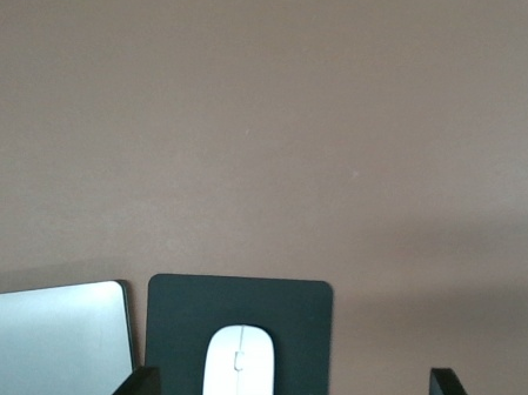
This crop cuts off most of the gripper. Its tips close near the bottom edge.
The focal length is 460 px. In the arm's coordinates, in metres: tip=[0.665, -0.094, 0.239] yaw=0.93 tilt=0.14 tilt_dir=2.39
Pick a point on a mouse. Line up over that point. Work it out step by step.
Mouse: at (239, 389)
Where the gripper would land: (309, 305)
Error right in the image ≈ -0.060 m
Error up in the image ≈ -0.068 m
Image right, in the arm's axes = (cos(yaw), sin(yaw)) = (cos(0.93), sin(0.93)) = (0.598, 0.802)
Image up, in the arm's axes = (-sin(yaw), cos(yaw)) = (-0.802, 0.598)
Move = error right · image right + error up · image up = -0.060 · (0.598, 0.802) + (-0.068) · (-0.802, 0.598) = (0.019, -0.089) m
New position = tip + move = (0.665, -0.094) + (0.019, -0.089) = (0.684, -0.183) m
Length of the move = √(0.019² + (-0.089)²) = 0.091 m
Lined up before the move (within 0.02 m)? 0.091 ≥ 0.02, so no
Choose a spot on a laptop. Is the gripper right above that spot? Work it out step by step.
Laptop: at (32, 339)
Where the gripper would land: (309, 305)
Error right in the image ≈ -0.237 m
Error up in the image ≈ -0.023 m
Image right, in the arm's axes = (cos(yaw), sin(yaw)) = (cos(0.93), sin(0.93)) = (0.598, 0.802)
Image up, in the arm's axes = (-sin(yaw), cos(yaw)) = (-0.802, 0.598)
Move = error right · image right + error up · image up = -0.237 · (0.598, 0.802) + (-0.023) · (-0.802, 0.598) = (-0.123, -0.204) m
New position = tip + move = (0.665, -0.094) + (-0.123, -0.204) = (0.542, -0.298) m
Length of the move = √((-0.123)² + (-0.204)²) = 0.238 m
Lined up (within 0.02 m)? 0.238 ≥ 0.02, so no
